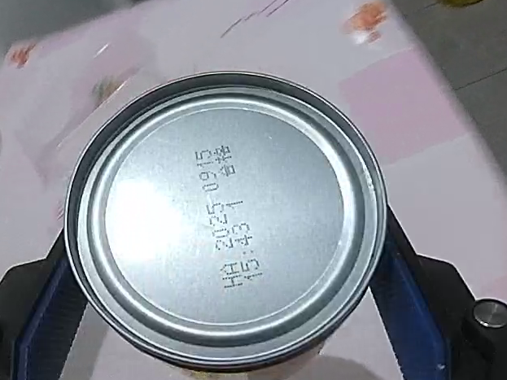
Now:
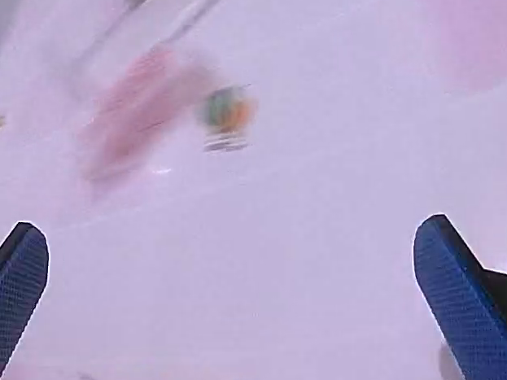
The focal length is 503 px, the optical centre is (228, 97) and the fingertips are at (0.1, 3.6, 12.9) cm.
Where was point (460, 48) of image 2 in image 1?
[372, 128]
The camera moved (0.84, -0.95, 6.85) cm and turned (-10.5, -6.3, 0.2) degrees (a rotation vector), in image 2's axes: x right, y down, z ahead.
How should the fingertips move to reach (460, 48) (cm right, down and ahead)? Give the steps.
Match in image 1: (372, 128)
Lens distortion: too large to triangulate
Depth ≈ 24.3 cm
Right of the camera ≈ 12.1 cm
Down from the camera ≈ -2.6 cm
From the fingertips = (right, down, depth) − fingertips = (12.1, -2.6, 24.3) − (0.1, 3.6, 12.9) = (12.0, -6.2, 11.4) cm
Would closing now pinch that exact spot? no
